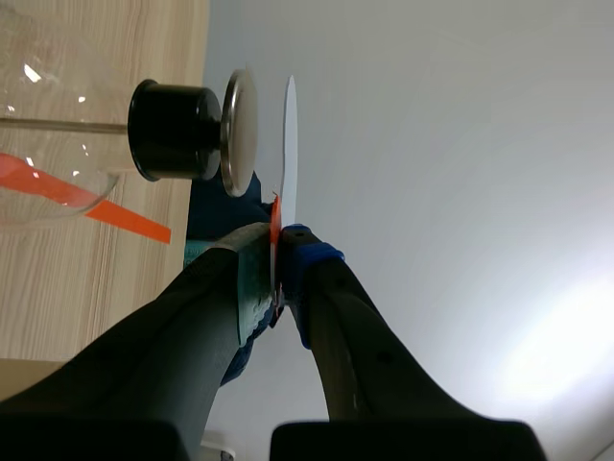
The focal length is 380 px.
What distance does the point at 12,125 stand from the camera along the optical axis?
0.221 meters

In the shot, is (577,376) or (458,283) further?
(577,376)

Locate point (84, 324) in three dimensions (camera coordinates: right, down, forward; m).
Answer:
(-0.187, 0.079, 0.305)

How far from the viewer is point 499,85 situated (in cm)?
87.4

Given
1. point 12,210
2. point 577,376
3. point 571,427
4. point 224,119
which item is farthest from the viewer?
point 571,427

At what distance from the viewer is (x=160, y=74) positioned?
43.1cm

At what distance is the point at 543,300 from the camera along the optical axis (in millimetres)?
1233

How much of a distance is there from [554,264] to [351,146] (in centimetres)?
74.6

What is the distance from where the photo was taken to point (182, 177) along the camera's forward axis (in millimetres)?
148

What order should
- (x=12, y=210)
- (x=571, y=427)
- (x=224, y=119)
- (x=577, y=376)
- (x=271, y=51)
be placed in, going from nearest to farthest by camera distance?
1. (x=224, y=119)
2. (x=12, y=210)
3. (x=271, y=51)
4. (x=577, y=376)
5. (x=571, y=427)

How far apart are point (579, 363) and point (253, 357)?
4.141ft

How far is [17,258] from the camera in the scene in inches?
9.06

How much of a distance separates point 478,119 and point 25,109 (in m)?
0.922

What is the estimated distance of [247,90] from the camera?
5.85 inches

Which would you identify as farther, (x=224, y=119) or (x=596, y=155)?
(x=596, y=155)

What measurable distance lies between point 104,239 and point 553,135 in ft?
3.348

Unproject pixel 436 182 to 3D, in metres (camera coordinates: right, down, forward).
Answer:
(0.334, -0.122, 1.010)

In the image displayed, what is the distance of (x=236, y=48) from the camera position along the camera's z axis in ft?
2.744

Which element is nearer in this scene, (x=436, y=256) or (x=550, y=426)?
(x=436, y=256)

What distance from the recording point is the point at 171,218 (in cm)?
48.7

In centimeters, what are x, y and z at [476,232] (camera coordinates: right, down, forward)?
(47.8, 1.4, 109.6)

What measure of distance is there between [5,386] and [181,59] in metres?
0.443

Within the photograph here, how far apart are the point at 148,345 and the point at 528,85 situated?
1.029m
